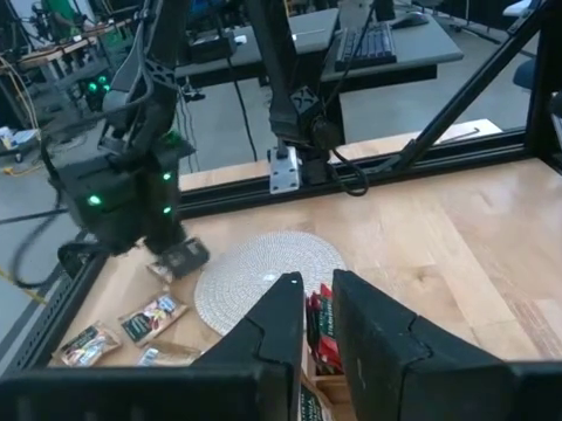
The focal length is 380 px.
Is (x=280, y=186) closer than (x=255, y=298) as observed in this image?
No

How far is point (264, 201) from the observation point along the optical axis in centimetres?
65.7

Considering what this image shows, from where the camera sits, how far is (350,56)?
1.01 metres

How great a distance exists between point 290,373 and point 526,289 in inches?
17.41

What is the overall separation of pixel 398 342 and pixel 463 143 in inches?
26.79

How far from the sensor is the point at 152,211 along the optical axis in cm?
45.8

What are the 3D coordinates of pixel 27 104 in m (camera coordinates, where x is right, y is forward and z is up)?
(-2.721, 4.023, 1.137)

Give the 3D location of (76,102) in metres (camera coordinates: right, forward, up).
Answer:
(-2.383, 4.387, 1.263)

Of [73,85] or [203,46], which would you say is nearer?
[203,46]

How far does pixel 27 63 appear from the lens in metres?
3.94

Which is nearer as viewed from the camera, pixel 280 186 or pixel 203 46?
pixel 280 186

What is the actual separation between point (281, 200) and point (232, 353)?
1.951 ft

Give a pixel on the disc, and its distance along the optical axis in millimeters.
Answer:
(253, 275), 508 millimeters

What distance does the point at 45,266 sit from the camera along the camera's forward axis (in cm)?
221.4

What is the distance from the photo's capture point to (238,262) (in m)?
0.54

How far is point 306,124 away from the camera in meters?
0.58

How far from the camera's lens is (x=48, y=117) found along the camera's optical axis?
4200 millimetres

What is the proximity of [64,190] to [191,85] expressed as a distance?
0.85 m
